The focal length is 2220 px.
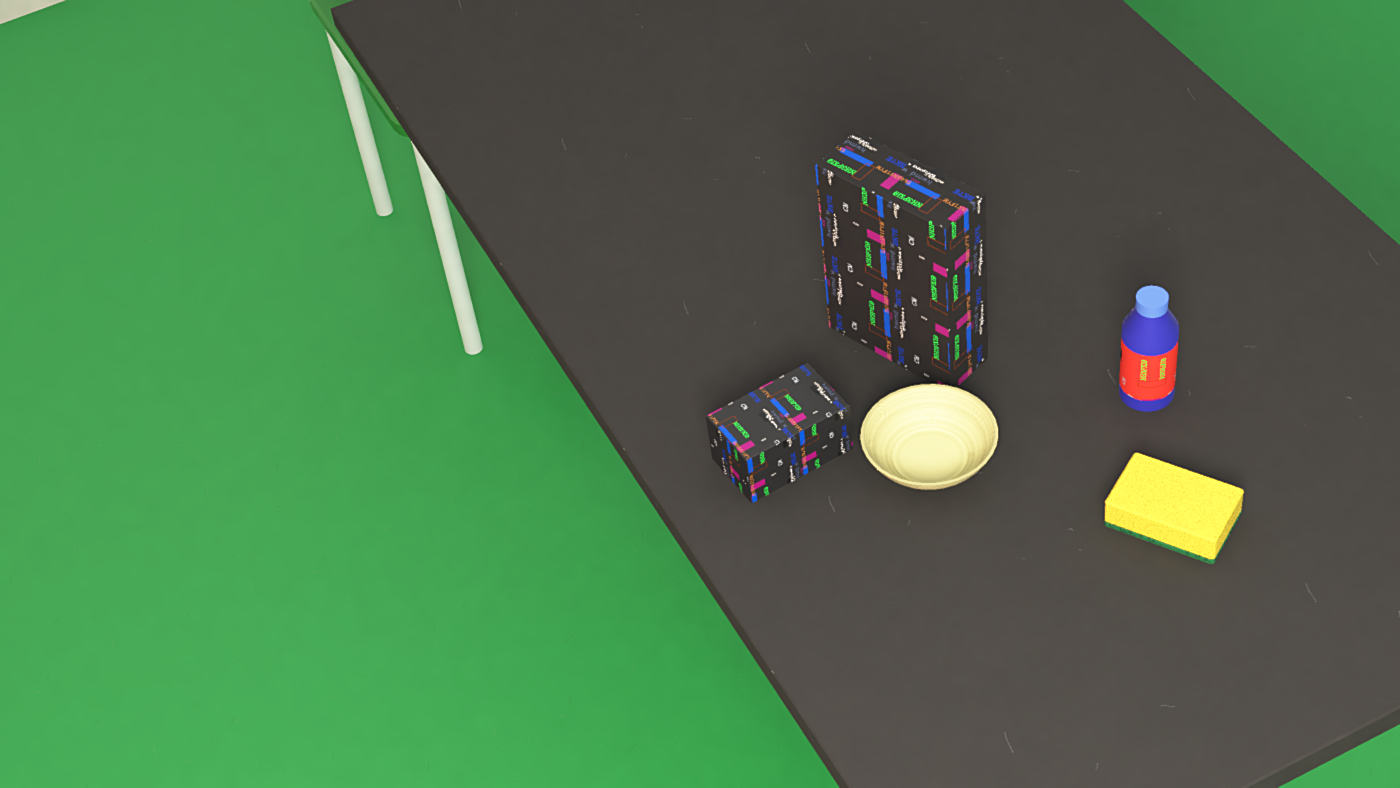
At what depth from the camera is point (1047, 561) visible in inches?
80.37

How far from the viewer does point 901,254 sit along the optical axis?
211.2 cm

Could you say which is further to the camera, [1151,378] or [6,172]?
[6,172]

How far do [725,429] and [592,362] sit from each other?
0.23 metres

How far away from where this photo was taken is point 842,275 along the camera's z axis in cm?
220.4

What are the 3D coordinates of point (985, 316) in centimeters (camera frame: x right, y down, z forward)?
(28.1, -7.6, 218.0)

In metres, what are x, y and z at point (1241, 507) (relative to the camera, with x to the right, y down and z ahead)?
(0.499, 0.105, 2.047)

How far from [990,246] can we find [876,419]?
0.970 feet

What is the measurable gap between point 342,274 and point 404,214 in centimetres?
16.1

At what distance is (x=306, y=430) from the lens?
3.34m

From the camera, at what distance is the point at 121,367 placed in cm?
347.9

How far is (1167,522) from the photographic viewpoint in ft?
6.61

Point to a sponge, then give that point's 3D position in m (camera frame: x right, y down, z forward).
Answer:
[1173, 508], at (0.432, 0.104, 2.024)

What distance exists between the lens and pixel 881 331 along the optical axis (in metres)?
2.22

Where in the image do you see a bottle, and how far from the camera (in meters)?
(1149,352), 2.097 meters

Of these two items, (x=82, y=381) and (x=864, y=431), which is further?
(x=82, y=381)

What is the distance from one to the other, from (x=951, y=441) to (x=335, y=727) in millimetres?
1159

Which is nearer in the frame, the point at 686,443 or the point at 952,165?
the point at 686,443

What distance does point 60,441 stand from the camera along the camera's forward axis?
11.089 feet
